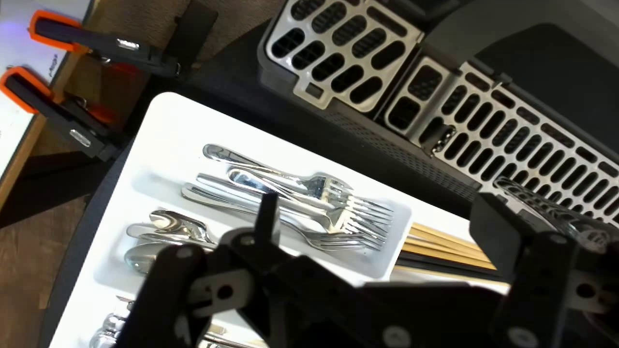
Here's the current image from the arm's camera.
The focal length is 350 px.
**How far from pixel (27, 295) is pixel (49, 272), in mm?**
Around 92 millimeters, point to point.

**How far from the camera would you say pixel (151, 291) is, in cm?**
Its depth is about 9.2 centimeters.

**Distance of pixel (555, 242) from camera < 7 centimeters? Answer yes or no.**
No.

